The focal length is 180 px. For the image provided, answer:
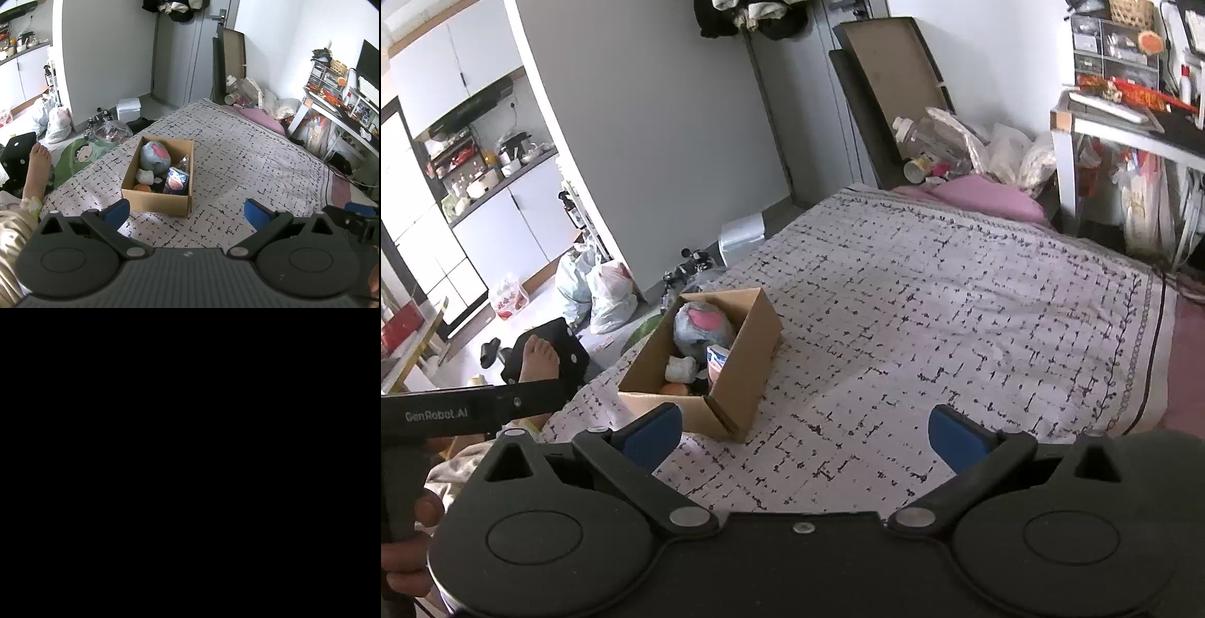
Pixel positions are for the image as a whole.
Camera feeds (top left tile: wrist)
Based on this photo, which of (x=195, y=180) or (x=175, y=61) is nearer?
(x=195, y=180)

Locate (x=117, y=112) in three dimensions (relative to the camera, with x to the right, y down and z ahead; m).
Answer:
(-0.622, -0.407, 1.437)

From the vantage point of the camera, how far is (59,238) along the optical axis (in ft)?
0.182

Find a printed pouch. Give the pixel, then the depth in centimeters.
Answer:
(176,181), 42.5 centimeters

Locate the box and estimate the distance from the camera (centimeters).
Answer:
(156, 203), 37.3 centimeters

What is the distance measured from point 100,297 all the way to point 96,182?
1.599 feet

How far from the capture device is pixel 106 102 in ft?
4.628

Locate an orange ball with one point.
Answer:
[142,188]

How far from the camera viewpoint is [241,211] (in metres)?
0.443

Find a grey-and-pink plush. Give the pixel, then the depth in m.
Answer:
[155, 156], 0.457 m

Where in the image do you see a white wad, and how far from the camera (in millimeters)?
(145, 176), 438 millimeters

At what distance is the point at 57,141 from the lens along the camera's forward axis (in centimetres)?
115.5

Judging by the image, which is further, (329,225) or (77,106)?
(77,106)

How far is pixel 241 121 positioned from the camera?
0.775 metres

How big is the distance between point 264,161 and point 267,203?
7.64 inches

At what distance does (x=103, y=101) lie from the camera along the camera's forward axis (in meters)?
1.374

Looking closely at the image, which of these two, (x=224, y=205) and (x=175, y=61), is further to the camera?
(x=175, y=61)

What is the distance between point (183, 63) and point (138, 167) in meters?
1.287

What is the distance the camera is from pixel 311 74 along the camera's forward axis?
2.445 feet

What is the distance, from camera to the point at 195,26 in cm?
114.2

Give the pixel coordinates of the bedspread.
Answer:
[249, 152]

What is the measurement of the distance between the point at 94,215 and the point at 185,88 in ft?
5.304

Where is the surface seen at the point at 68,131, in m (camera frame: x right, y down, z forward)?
(-0.979, -0.225, 1.198)
